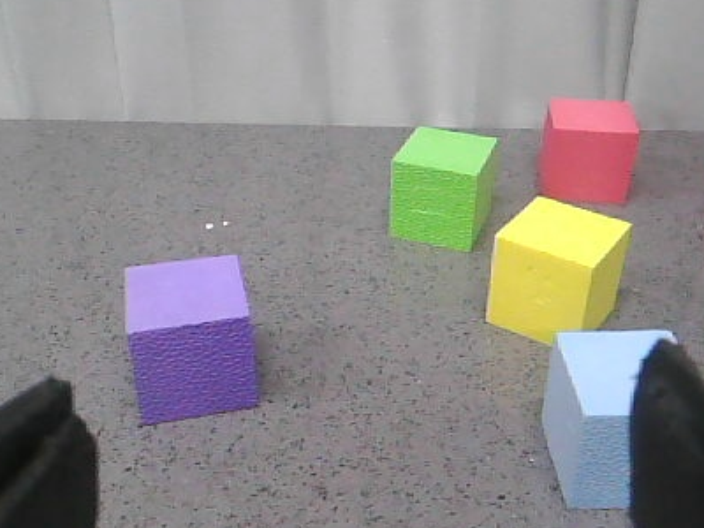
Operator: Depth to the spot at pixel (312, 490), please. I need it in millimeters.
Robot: Close to 412 mm.
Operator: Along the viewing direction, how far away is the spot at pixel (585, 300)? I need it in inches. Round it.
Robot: It's 19 in away.
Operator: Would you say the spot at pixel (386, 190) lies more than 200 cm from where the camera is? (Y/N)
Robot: N
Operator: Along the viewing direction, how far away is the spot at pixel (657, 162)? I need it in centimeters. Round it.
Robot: Its depth is about 70 cm.
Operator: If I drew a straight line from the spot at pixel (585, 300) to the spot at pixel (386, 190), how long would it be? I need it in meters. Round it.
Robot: Roughly 0.23 m.
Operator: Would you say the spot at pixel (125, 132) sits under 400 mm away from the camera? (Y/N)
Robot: N
